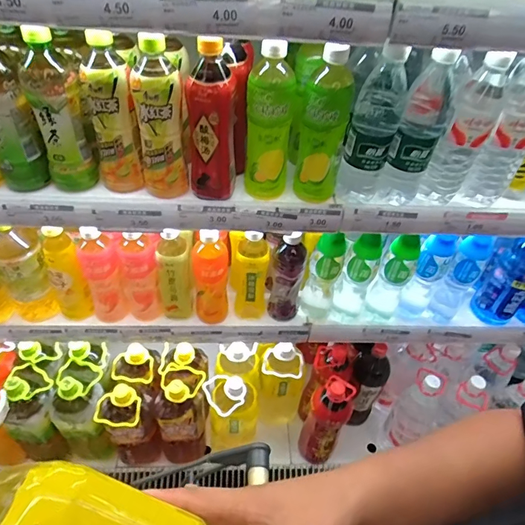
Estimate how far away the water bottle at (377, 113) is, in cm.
56.3
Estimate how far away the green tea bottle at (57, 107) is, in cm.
57.0
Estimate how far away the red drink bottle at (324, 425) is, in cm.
95.2
